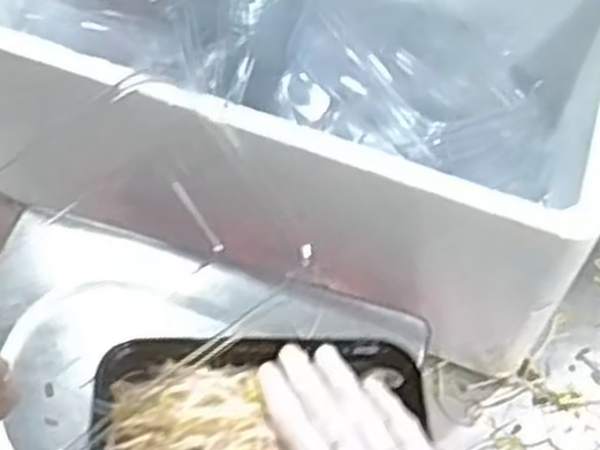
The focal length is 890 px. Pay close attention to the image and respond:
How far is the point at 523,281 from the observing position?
0.603 metres

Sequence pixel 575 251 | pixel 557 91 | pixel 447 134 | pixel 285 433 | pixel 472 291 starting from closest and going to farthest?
pixel 285 433, pixel 575 251, pixel 472 291, pixel 447 134, pixel 557 91

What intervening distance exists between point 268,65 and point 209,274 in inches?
8.04

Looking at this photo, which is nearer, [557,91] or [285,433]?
[285,433]

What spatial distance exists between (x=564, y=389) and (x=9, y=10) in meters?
0.513

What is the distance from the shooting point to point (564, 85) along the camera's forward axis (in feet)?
2.602

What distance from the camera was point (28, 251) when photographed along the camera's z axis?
0.612 metres

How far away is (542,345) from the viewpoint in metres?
0.722

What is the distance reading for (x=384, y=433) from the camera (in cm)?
47.7

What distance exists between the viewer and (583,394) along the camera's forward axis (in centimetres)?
70.8

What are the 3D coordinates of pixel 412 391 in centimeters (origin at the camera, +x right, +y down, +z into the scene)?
(6.2, 9.2, 51.1)

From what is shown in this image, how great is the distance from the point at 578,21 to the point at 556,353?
0.908 ft

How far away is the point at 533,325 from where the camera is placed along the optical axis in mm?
634

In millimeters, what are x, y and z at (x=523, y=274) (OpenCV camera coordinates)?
(145, 31, 598)

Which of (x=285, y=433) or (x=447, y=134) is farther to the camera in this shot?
(x=447, y=134)

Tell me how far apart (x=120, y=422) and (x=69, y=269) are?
15.3cm

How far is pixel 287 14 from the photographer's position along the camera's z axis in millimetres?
728

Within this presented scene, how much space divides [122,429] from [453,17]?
1.616 feet

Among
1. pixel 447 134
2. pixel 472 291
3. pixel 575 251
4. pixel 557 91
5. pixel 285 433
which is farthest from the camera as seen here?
pixel 557 91

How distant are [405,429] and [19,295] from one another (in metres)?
0.277

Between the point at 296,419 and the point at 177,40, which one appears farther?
the point at 177,40

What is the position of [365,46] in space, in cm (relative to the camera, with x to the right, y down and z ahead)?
(6.0, -16.4, 81.6)

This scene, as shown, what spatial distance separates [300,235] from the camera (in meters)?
0.688
